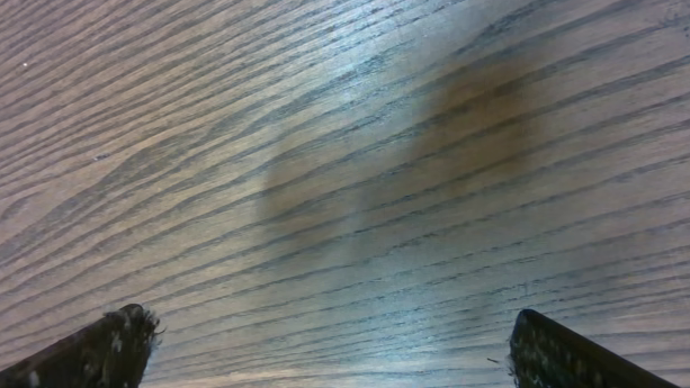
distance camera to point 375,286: 15 cm
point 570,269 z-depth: 13 cm
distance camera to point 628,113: 11 cm
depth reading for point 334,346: 17 cm
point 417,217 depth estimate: 14 cm
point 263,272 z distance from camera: 16 cm
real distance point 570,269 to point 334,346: 10 cm
